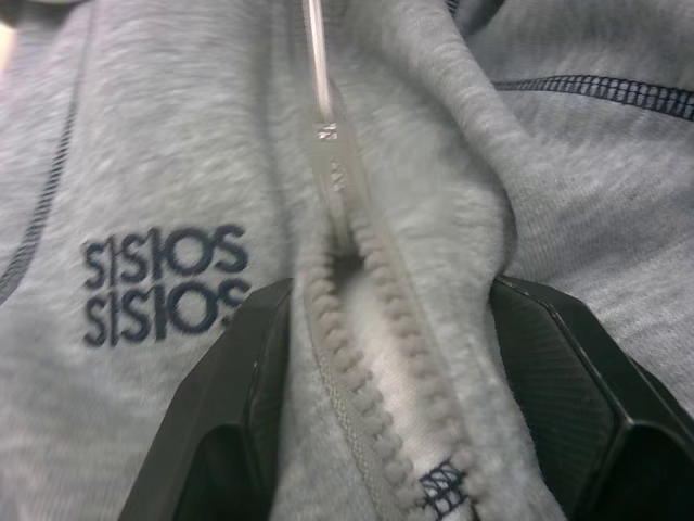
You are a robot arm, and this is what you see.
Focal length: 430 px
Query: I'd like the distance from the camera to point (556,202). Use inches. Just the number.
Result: 3
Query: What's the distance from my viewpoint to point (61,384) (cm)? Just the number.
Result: 9
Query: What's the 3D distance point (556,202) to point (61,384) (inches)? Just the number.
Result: 4
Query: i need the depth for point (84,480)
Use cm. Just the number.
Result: 8
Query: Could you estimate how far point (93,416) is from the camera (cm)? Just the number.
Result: 9
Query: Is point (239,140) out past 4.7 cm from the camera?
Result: Yes.
